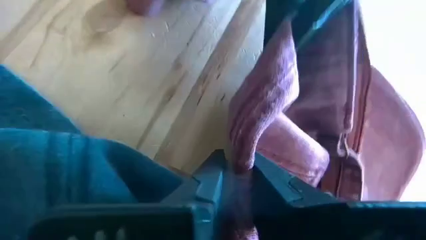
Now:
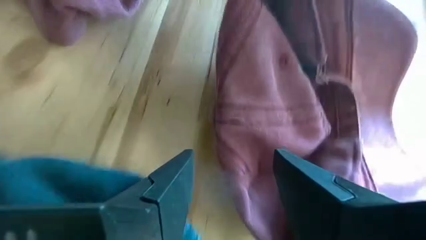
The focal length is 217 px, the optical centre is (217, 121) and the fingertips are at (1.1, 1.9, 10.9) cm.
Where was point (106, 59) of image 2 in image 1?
[175, 38]
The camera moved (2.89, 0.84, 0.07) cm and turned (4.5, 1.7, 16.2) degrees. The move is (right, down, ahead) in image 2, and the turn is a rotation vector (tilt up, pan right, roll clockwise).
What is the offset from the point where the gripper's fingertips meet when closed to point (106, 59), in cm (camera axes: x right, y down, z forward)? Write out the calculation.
Match in image 1: (175, 38)
Lens distortion: small
Without the rotation = (175, 38) rotated by (-4.5, -1.7, -16.2) degrees = (151, 72)
Parallax in x = 151 - 106 = 45 px
Pixels from centre = 151 - 217 = -66 px
Depth = (focal length * move right - pixels from centre * move ahead) / parallax = (217 * 2.89 - (-66) * 0.07) / 45 = (627.13 - (-4.62)) / 45 = 631.75 / 45 = 14.0 cm
Right of the camera = (x - centre x) * depth / focal length = (106 - 217) * 14.0 / 217 = -7.2 cm
Down from the camera = (y - centre y) * depth / focal length = (59 - 121) * 14.0 / 217 = -4.0 cm
Offset = (right, down, depth) - fingertips = (-7.2, -4.0, 14.0) - (1.1, 1.9, 10.9) = (-8.3, -5.9, 3.1) cm
Is that point where the fingertips would close? no
